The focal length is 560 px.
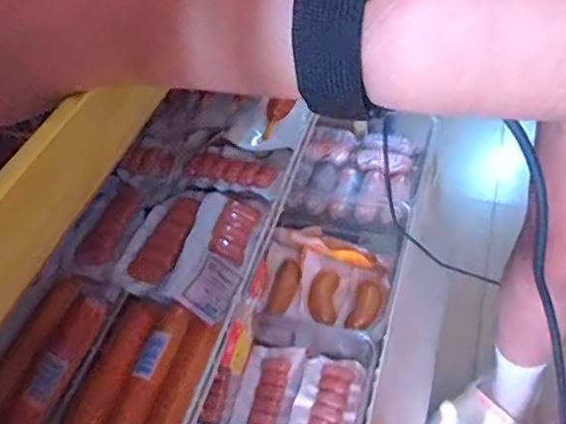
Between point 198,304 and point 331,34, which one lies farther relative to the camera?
point 198,304

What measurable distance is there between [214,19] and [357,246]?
61.6 cm

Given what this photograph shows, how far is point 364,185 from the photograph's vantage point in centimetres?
83.8

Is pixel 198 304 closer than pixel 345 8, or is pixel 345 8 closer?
pixel 345 8

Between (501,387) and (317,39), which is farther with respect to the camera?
(501,387)

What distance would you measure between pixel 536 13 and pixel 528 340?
0.679 metres

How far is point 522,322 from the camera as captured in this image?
0.736 meters

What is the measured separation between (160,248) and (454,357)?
0.726 meters

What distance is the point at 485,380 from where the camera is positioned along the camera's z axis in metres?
0.970

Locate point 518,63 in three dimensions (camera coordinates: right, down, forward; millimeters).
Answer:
(67, -42, 160)

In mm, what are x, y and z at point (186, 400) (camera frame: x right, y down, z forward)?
(-68, 132, 394)

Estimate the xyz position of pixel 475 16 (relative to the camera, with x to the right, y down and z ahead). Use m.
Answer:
(0.054, -0.055, 0.159)

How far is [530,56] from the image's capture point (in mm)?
158

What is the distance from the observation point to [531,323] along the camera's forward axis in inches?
28.19

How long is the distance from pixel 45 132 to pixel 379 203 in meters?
0.647

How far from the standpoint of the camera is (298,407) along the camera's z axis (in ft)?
1.939

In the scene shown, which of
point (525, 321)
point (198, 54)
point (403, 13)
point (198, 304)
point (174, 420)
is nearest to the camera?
point (403, 13)

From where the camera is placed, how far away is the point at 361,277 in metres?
0.759

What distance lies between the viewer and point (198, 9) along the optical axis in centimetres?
18.8

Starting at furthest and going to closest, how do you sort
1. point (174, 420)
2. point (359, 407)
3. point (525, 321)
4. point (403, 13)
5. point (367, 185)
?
point (367, 185)
point (525, 321)
point (359, 407)
point (174, 420)
point (403, 13)

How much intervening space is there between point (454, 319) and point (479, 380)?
0.131 meters

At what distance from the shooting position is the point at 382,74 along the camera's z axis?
17.8 centimetres
